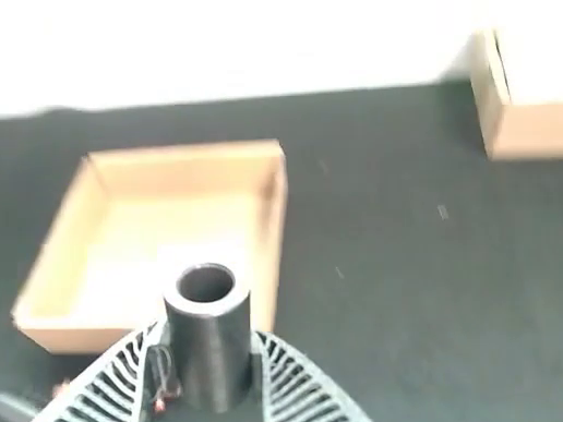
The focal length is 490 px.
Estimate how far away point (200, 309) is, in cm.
10.0
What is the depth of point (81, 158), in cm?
46.7
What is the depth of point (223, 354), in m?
0.110
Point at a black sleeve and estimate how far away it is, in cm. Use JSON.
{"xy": [206, 327], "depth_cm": 10.2}
